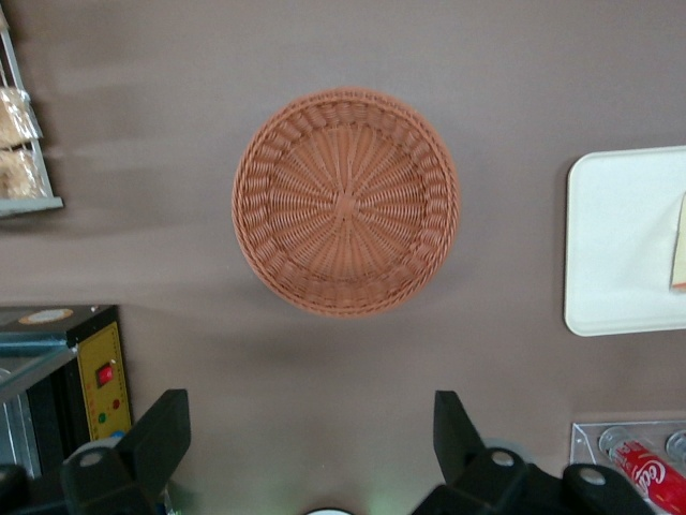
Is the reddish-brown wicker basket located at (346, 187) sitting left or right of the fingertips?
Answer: The reddish-brown wicker basket located at (346, 187)? right.
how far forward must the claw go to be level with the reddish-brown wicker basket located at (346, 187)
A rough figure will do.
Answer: 43 cm along the approach axis.
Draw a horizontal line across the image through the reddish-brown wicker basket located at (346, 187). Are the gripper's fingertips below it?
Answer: Yes.
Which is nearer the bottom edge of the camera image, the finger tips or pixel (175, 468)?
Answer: Pixel (175, 468) is nearer the bottom of the camera image than the finger tips.
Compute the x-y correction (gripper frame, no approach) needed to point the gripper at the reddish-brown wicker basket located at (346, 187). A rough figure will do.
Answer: The gripper should go 2 cm to the right and 9 cm up.
